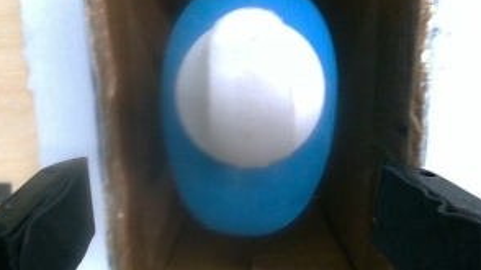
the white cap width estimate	3.2 cm
